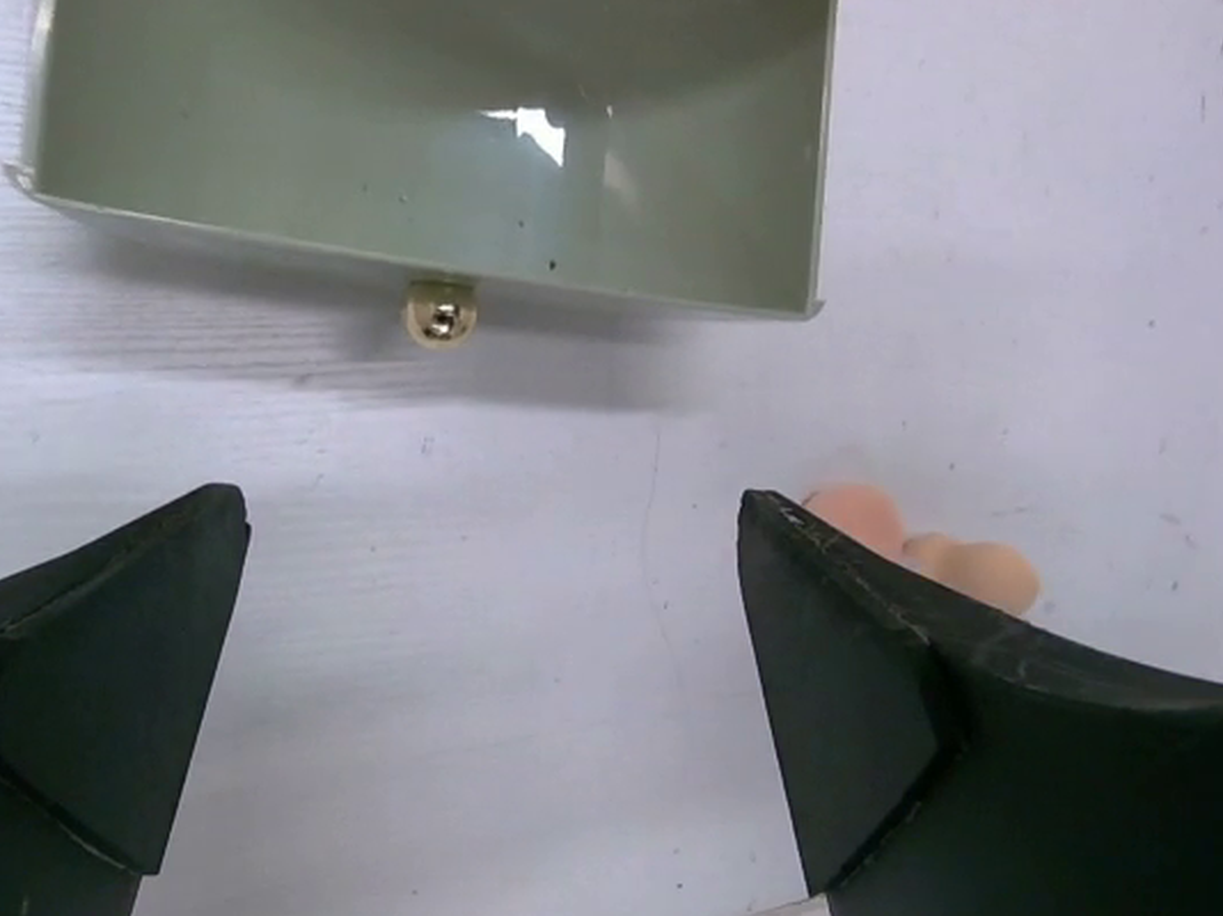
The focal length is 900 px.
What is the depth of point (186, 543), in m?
0.13
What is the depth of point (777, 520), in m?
0.13
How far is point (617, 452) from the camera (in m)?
0.34
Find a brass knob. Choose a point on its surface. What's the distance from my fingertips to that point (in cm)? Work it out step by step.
Where the fingertips would meet: pixel (486, 508), depth ~ 14.9 cm
Brass knob: pixel (440, 312), depth ~ 25.6 cm
Forward = object depth - fingertip depth = 25.6 - 14.9 = 10.7 cm
Right of the fingertips ~ -1.7 cm
Down from the fingertips ~ -4.4 cm
Total distance = sqrt(forward**2 + right**2 + down**2) = sqrt(10.7**2 + (-1.7)**2 + (-4.4)**2) = 11.7 cm
